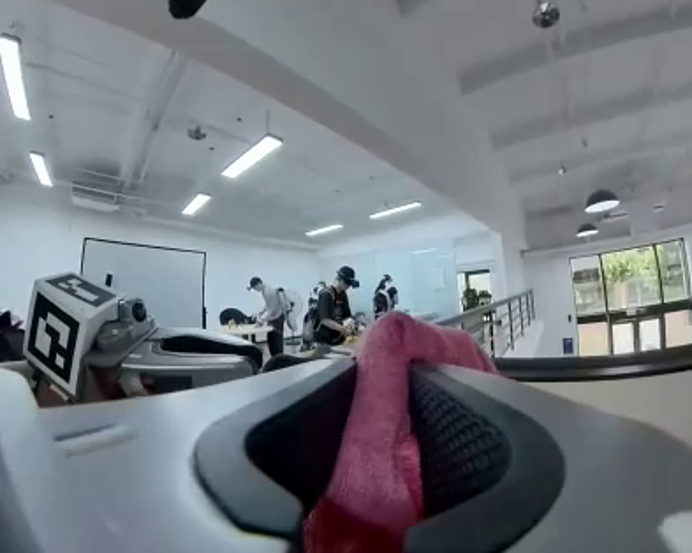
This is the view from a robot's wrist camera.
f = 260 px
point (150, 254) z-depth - 2.41 m.
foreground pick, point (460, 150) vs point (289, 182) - Point (460, 150).
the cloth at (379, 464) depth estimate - 0.09 m.
